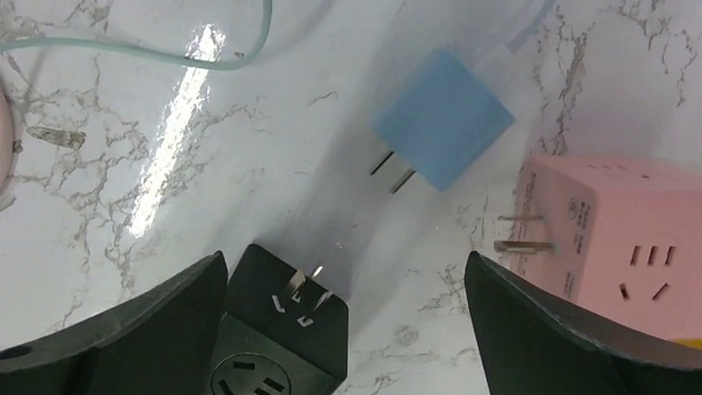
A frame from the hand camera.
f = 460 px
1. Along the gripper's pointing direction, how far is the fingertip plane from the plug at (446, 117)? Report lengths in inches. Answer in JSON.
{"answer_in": 2.4}
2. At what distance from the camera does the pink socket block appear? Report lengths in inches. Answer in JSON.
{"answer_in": 6.1}
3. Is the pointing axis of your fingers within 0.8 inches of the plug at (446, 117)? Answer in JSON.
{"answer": false}
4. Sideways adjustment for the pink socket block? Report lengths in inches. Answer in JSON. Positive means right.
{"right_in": 3.9}
